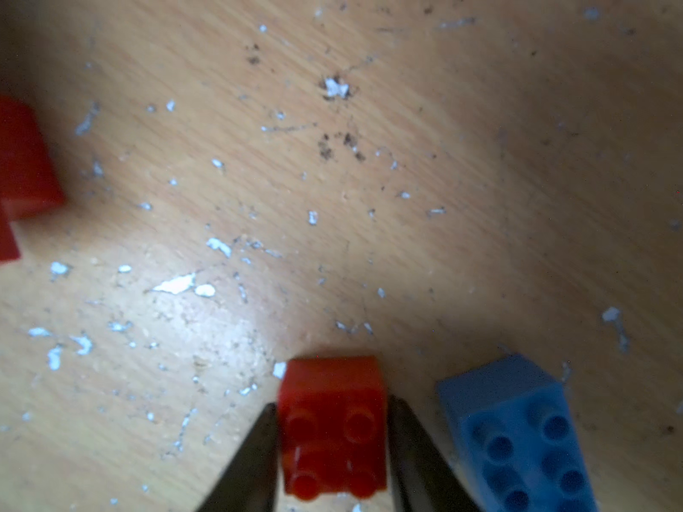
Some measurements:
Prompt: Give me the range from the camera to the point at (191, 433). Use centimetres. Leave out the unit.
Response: 10.1

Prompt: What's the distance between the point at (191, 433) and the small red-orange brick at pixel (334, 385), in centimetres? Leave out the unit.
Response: 6.1

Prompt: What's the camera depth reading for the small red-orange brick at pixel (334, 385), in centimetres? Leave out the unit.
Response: 8.2

